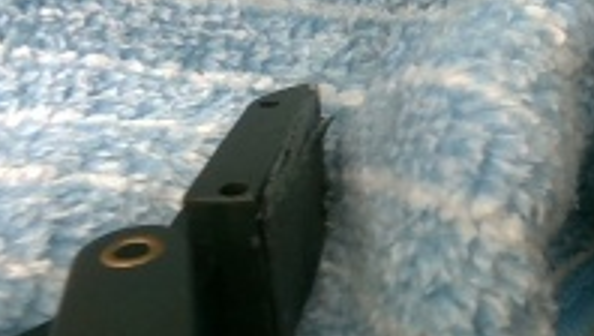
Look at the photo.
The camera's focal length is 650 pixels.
Prompt: Need depth of the spot at 436,10 from the camera. Tell me briefly.
Response: I'd say 96 millimeters.

Prompt: Estimate how far the spot at 382,271 lies from the blue cloth at 451,292 in the physical scene. Tell me briefly.
Response: 10 millimeters

Prompt: Let me know the depth of the blue cloth at 451,292. Tell me briefly.
Response: It's 70 millimeters away.

Prompt: How far is the spot at 592,184 from me, looking through this camera? Tell me briefly.
Response: Its depth is about 89 millimeters.

Prompt: How far into the scene is the spot at 448,217, counting from the camera? Tell me briefly.
Response: About 73 millimeters from the camera.

Prompt: Need depth of the spot at 43,67 from the camera. Tell me briefly.
Response: I'd say 118 millimeters.

